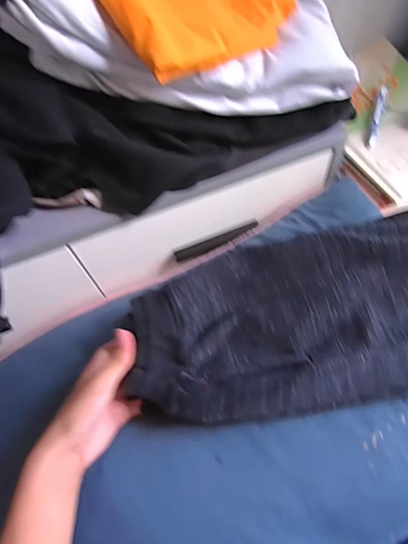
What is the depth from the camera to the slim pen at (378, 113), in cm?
56.4
